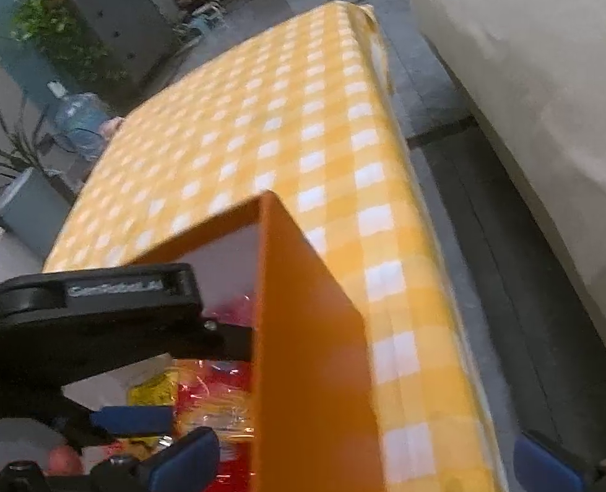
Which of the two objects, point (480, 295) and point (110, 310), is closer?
point (110, 310)

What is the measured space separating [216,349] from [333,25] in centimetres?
72.7

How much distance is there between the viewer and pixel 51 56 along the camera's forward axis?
2527 millimetres

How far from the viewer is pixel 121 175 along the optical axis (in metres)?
0.76

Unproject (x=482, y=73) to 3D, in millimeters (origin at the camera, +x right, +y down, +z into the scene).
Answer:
(253, -265, 621)

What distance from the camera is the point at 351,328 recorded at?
0.853ft

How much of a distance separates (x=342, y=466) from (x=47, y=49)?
10.462ft

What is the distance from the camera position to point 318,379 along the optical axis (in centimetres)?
19.1

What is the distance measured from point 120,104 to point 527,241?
285.2 centimetres

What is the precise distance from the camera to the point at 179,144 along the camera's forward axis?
2.292ft

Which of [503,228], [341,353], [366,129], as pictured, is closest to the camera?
[341,353]

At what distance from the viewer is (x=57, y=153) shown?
243.8 centimetres

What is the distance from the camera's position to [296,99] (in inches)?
23.25

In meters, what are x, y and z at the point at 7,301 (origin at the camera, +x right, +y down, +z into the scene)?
(-0.112, 0.015, 0.148)

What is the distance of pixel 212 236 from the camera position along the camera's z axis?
0.25m

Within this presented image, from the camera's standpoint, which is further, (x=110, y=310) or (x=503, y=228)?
(x=503, y=228)

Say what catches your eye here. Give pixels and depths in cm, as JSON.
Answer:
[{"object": "narrow dark floor strip", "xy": [475, 203], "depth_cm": 94.0}]

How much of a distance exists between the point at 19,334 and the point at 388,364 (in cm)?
20.0
